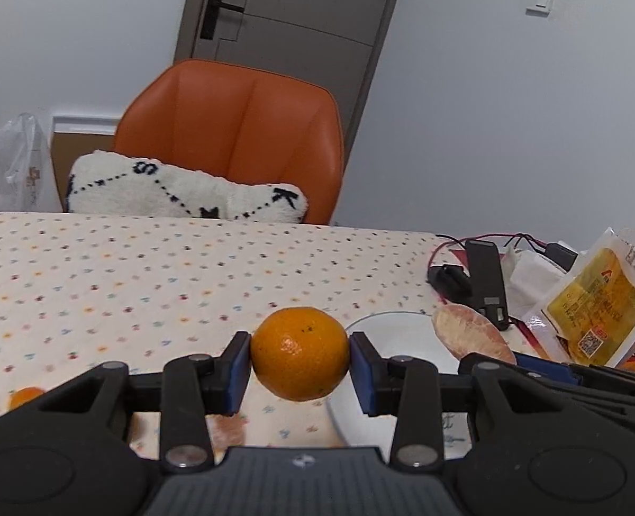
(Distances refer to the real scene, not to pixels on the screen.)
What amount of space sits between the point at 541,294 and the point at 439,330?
1.061 feet

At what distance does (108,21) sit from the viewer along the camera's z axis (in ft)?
3.811

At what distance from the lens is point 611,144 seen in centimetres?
72.2

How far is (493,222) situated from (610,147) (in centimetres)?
43.7

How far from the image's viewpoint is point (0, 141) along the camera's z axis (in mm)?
1028

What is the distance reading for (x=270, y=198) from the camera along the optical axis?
2.323 feet

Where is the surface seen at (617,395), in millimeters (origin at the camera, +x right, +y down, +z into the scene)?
(129, 60, 125)

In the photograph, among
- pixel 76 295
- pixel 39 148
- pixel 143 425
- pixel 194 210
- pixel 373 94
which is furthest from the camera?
pixel 373 94

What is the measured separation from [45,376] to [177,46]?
1.466 metres

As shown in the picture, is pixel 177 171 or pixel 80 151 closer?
pixel 177 171

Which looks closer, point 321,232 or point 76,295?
point 76,295

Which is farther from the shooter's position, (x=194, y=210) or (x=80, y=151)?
(x=80, y=151)

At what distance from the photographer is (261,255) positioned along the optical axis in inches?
17.98

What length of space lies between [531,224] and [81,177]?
3.568 ft

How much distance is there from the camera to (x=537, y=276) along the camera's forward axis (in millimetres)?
459

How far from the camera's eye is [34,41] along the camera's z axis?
107.0 cm

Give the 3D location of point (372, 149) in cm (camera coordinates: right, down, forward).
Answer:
(24.5, -47.6, 168.3)

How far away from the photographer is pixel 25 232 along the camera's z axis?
1.180ft

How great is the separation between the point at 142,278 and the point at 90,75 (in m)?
1.373

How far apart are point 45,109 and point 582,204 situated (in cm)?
188.3

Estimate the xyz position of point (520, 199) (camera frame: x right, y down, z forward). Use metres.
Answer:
(0.571, -0.160, 0.996)

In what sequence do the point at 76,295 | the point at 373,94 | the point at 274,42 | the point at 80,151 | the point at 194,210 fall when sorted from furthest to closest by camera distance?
1. the point at 373,94
2. the point at 274,42
3. the point at 80,151
4. the point at 194,210
5. the point at 76,295

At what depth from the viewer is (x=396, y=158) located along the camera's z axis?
153.6 centimetres
